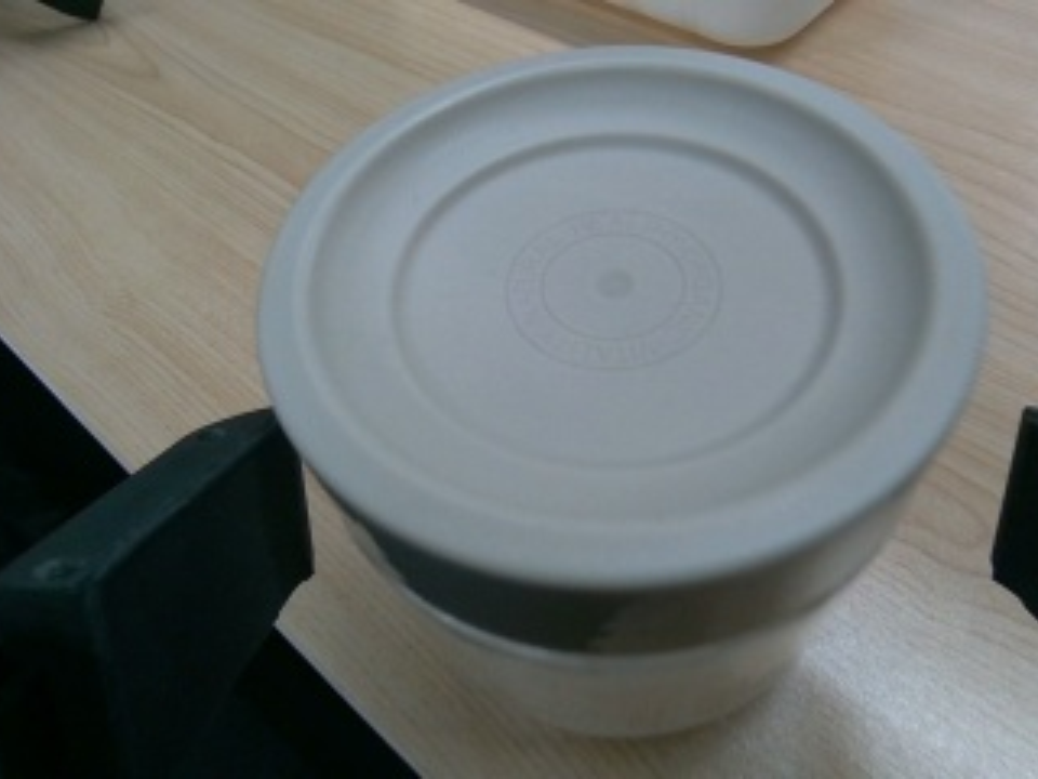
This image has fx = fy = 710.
Prompt: open gripper how much for the lid at (x=624, y=326)?
Response: Somewhere near 7.7 cm.

Prompt: camera to the lid at (x=624, y=326) distance pls
Response: Its depth is about 8.1 cm.

